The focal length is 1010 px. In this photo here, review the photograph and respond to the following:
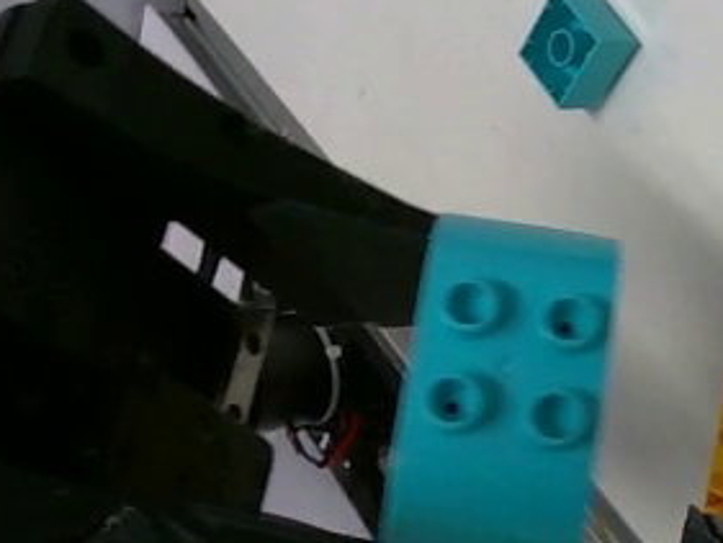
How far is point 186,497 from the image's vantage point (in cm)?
22.3

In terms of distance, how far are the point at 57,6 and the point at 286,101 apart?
15.88 inches

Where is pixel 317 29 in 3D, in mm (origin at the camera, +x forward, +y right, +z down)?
(565, -21, -127)

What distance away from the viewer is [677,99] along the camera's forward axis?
1.199 feet

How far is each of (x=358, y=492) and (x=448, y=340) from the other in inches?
16.43

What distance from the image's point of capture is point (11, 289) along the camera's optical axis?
0.649 ft

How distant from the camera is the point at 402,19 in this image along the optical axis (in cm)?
49.9

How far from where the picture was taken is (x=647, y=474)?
392 millimetres

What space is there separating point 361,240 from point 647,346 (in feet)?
0.674

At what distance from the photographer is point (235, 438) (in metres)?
0.238

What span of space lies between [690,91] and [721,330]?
8.6 cm

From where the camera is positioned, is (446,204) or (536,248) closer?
(536,248)

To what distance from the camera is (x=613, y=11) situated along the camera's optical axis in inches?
15.21

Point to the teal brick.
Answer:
(500,405)

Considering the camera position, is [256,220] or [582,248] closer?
[582,248]

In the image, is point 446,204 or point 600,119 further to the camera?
point 446,204

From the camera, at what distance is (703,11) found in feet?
1.158

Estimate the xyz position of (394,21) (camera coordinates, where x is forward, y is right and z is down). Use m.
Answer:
(0.506, 0.018, -0.118)
